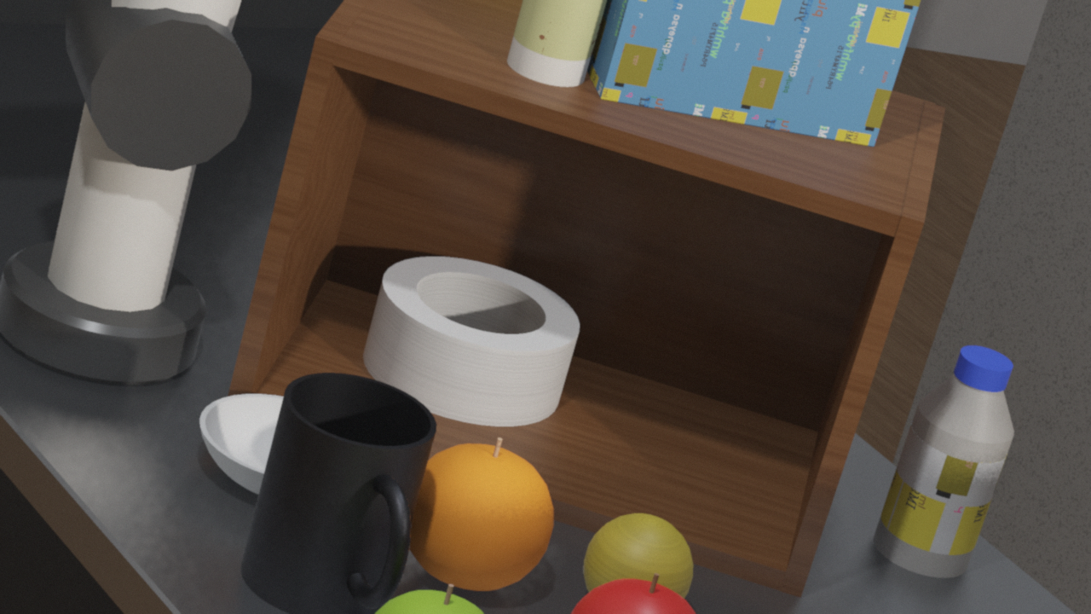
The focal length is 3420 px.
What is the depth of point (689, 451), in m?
1.951
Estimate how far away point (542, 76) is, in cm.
180.2
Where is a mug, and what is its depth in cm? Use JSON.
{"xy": [337, 495], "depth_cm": 166.4}
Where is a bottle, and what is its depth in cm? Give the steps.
Location: (949, 468)
Opposite edges: (914, 572), (989, 349)
Span in the image = √((989 - 914)² + (572 - 349)²) = 235 px
Physical span ≈ 13.2 cm
Distance = focal length · physical span / span in the image = 3420 · 13.2 / 235 = 192.1 cm
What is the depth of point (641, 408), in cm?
198.7
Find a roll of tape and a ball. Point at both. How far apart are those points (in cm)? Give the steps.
Roll of tape: at (471, 340), depth ≈ 189.3 cm
Ball: at (639, 553), depth ≈ 174.1 cm
Difference across the image ≈ 13.9 cm
Depth difference = 189.3 - 174.1 = 15.2 cm
Distance = √(difference across the image² + depth difference²) = √(13.9² + 15.2²) = 20.6 cm
